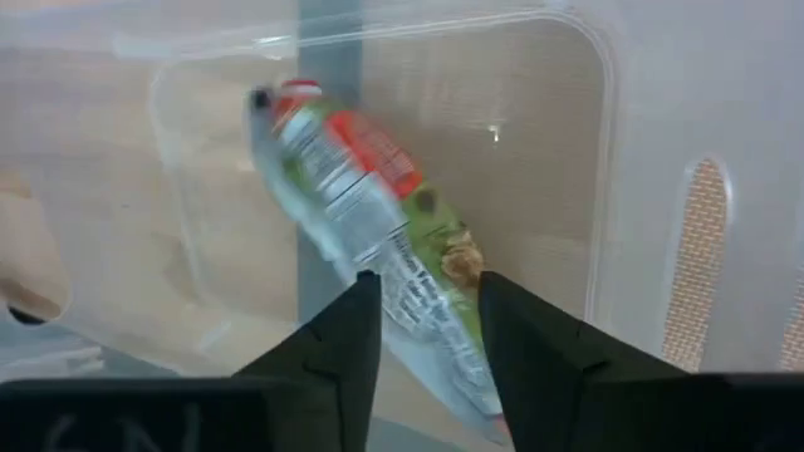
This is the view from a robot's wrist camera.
* **lateral correction for the granola bar at pixel (371, 239):** left
* **the granola bar at pixel (371, 239) z-depth (cm):** 13
